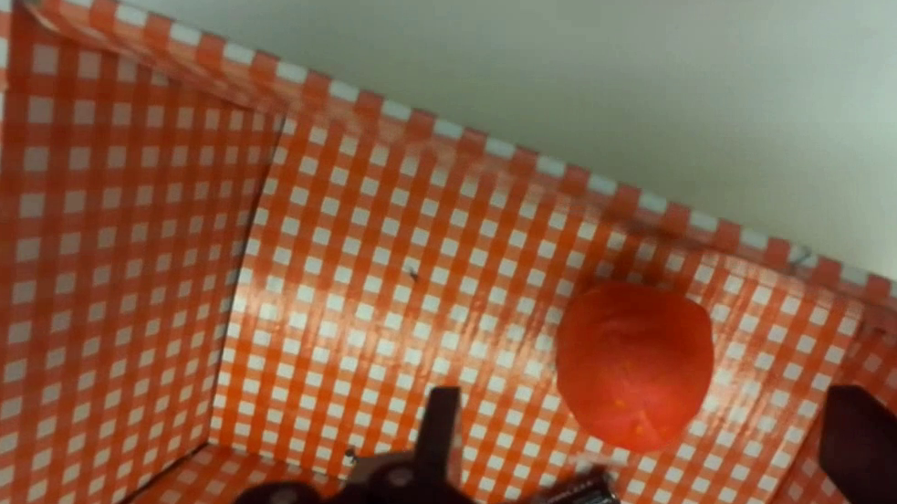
Input: Before I do anything, I need to know how wide the orange fruit toy @ (633, 341) is. Report lengths in metres.
Output: ~0.048 m.
Input: Farther one, the battery @ (580, 498) or the orange fruit toy @ (633, 341)?
Output: The battery.
